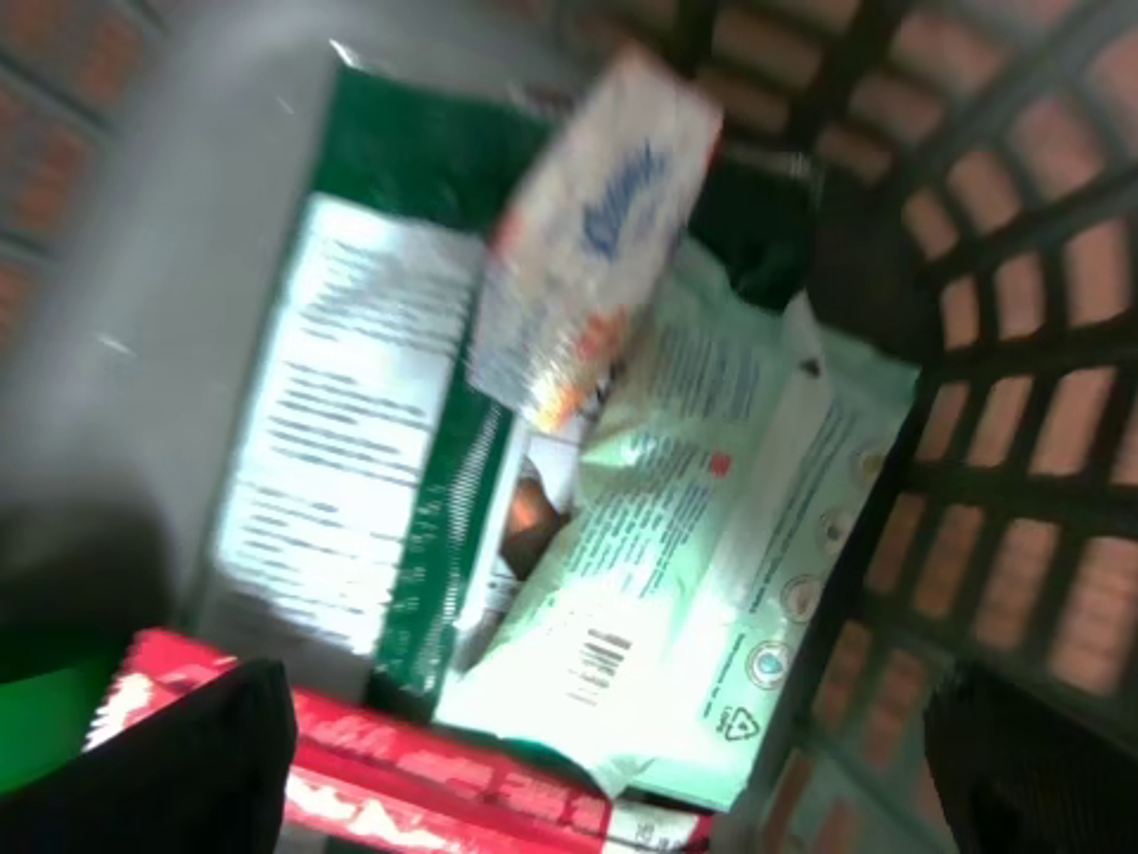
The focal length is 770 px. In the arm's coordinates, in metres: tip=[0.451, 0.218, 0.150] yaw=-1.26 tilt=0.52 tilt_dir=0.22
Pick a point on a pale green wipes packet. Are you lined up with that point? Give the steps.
Pale green wipes packet: pixel (631, 672)
Spot straight below the gripper: (578, 590)
Gap right in the image ≈ 0.014 m
Gap up in the image ≈ -0.020 m
Image right, in the arm's axes = (cos(yaw), sin(yaw)) = (cos(-1.26), sin(-1.26)) = (0.306, -0.952)
Image up, in the arm's axes = (-sin(yaw), cos(yaw)) = (0.952, 0.306)
Move = gap right × image right + gap up × image up = 0.014 × (0.306, -0.952) + (-0.020) × (0.952, 0.306) = (-0.015, -0.019) m
Goal = tip + move = (0.451, 0.218) + (-0.015, -0.019) = (0.436, 0.199) m
Length of the move = √((-0.015)² + (-0.019)²) = 0.024 m
Lined up (within 0.02 m)? 0.024 ≥ 0.02, so no
